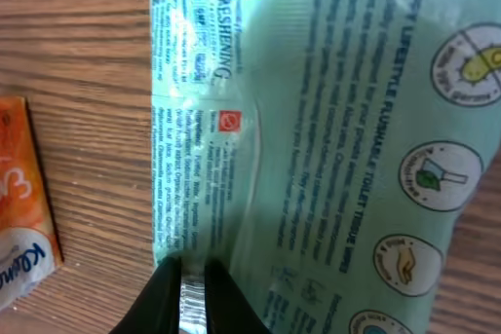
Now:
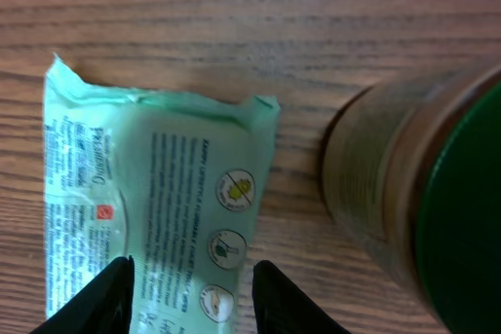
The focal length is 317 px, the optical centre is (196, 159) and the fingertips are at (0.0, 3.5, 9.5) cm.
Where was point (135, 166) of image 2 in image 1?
[282, 43]
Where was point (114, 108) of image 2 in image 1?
out of view
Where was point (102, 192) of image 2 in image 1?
[228, 91]
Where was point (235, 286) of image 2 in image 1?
[448, 240]
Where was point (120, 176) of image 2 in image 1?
[255, 65]
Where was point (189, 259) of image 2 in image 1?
[360, 193]
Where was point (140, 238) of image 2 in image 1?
[280, 160]
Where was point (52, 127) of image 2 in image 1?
out of view
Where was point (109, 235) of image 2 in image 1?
[235, 155]
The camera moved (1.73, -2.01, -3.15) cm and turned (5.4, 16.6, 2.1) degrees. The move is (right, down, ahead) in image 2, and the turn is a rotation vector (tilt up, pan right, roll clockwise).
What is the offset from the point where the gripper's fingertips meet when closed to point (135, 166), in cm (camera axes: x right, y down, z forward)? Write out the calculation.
In image 1: (282, 43)
Lens distortion: small
Without the rotation = (282, 43) rotated by (-5.4, -16.6, -2.1) degrees = (184, 78)
Disparity in y = 78 − 166 = -88 px
Pixels from centre = 78 − 159 = -81 px
Depth = (focal length × move down − pixels from centre × move ahead) ÷ disparity = (317 × (-2.01) − (-81) × (-3.15)) ÷ (-88) = (-637.17 − 255.15) ÷ (-88) = -892.32 ÷ (-88) = 10.1 cm
Right of the camera = (x − centre x) × depth ÷ focal length = (135 − 196) × 10.1 ÷ 317 = -1.9 cm
Down from the camera = (y − centre y) × depth ÷ focal length = (166 − 159) × 10.1 ÷ 317 = 0.2 cm
From the fingertips = (right, down, depth) − fingertips = (-1.9, 0.2, 10.1) − (0.0, 3.5, 9.5) = (-1.9, -3.3, 0.6) cm
If I closed now, would that point be between the fingertips? no
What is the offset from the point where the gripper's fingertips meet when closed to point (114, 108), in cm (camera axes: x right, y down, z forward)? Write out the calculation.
In image 1: out of view, so can't triangulate
Depth ≈ 10.2 cm
Right of the camera = (x − centre x) × depth ÷ focal length = (114 − 196) × 10.2 ÷ 317 = -2.6 cm
Down from the camera = (y − centre y) × depth ÷ focal length = (108 − 159) × 10.2 ÷ 317 = -1.6 cm
From the fingertips = (right, down, depth) − fingertips = (-2.6, -1.6, 10.2) − (0.0, 3.5, 9.5) = (-2.6, -5.1, 0.7) cm
If I closed now, would that point be between the fingertips? no
